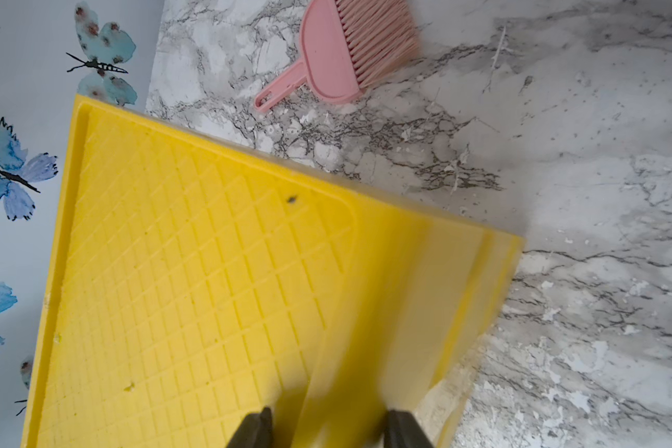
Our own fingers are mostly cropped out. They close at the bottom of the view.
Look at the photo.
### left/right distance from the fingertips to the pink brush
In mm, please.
32 mm to the right

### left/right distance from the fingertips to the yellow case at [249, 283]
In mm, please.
21 mm to the left

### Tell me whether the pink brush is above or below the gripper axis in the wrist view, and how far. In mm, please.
102 mm up

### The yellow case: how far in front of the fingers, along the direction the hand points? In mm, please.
approximately 24 mm

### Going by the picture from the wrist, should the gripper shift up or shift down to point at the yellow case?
up

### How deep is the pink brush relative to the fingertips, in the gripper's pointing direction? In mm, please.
approximately 316 mm

